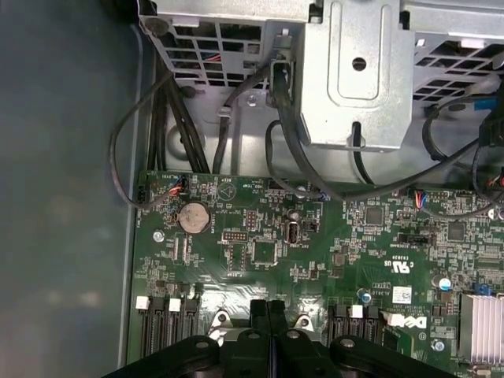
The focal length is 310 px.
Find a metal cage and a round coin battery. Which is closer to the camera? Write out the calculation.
Metal cage: at (353, 79), depth: about 13.3 cm
Round coin battery: at (194, 216), depth: about 20.6 cm
Depths: 13.3 < 20.6
Closer to the camera: metal cage
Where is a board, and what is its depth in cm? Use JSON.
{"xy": [260, 253], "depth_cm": 21.2}
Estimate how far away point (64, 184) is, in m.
0.13
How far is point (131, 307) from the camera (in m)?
0.21
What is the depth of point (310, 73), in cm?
13.3
